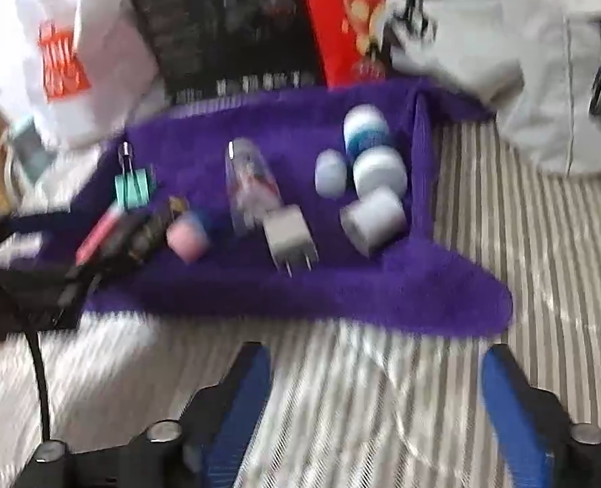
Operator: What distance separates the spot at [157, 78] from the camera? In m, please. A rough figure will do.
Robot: That's 0.49 metres.
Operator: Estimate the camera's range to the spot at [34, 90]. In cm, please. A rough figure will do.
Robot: I'd estimate 47 centimetres.
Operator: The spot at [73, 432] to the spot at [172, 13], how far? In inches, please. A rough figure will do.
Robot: 17 inches or so.
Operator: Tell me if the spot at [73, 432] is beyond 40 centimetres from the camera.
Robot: No
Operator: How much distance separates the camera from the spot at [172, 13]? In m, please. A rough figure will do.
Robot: Close to 0.41 metres.
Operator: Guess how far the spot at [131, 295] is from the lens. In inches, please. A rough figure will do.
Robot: About 11 inches from the camera.
